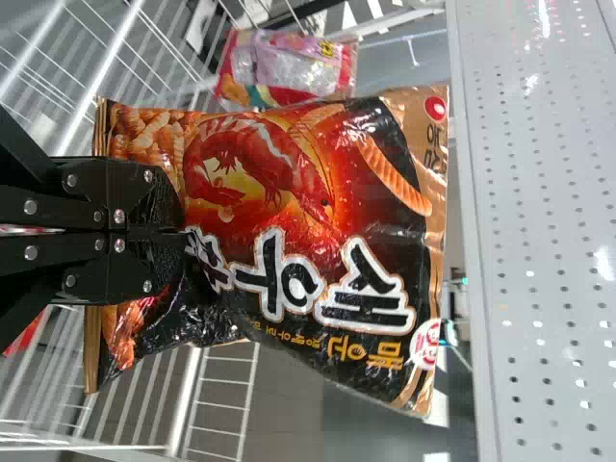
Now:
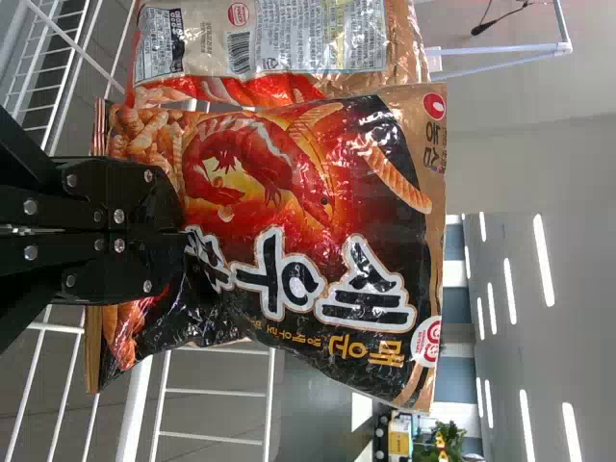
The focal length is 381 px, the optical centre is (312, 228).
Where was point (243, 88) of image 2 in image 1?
hidden
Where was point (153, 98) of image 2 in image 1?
hidden
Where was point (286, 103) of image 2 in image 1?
hidden
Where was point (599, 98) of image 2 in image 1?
out of view
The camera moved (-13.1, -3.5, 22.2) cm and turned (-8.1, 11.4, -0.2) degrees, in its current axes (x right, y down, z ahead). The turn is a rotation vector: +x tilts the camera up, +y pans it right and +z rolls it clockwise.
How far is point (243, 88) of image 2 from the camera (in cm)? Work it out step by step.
In image 1: hidden, so can't triangulate
Estimated depth ≈ 25.6 cm
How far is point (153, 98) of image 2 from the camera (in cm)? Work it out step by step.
In image 1: hidden, so can't triangulate
Estimated depth ≈ 24.9 cm
